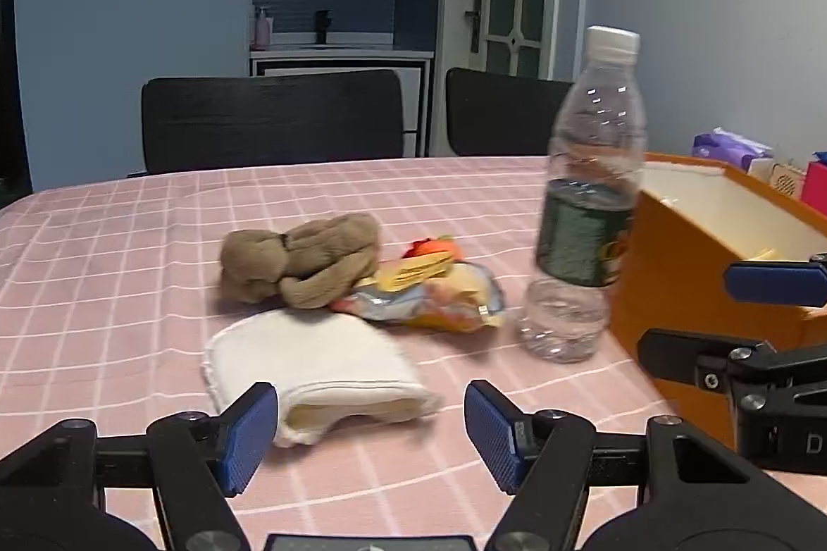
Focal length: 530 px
With the plastic bottle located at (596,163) as the fixed target, is the orange box located at (685,258) moved down or up in the image? -> Up.
Relative to where the brown plush toy is in the frame, is the plastic bottle up or down? -> Up.
Going by the photo, to move the plastic bottle to where the brown plush toy is, would you go right or left? -> Left.
To get the orange box located at (685,258) over to the brown plush toy, would it have to go right or left in the image? -> Left.
